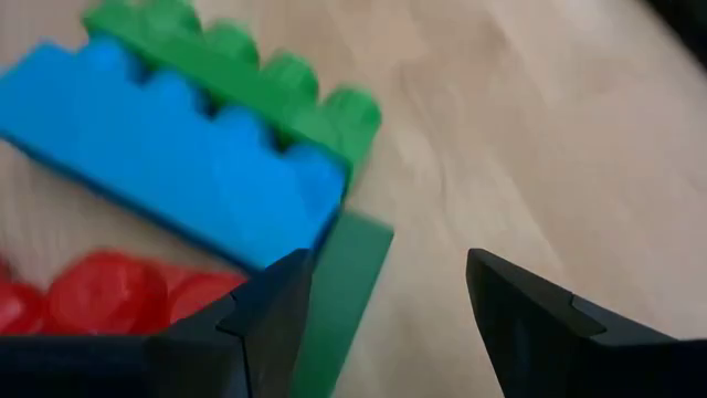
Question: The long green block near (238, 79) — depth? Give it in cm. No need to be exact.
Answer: about 14 cm

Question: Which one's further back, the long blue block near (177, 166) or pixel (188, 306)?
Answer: the long blue block near (177, 166)

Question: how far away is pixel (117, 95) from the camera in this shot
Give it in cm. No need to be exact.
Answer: about 13 cm

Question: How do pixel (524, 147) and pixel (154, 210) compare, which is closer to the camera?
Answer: pixel (154, 210)

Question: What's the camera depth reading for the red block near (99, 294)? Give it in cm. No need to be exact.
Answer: about 10 cm

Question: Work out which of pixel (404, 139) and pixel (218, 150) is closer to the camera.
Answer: pixel (218, 150)

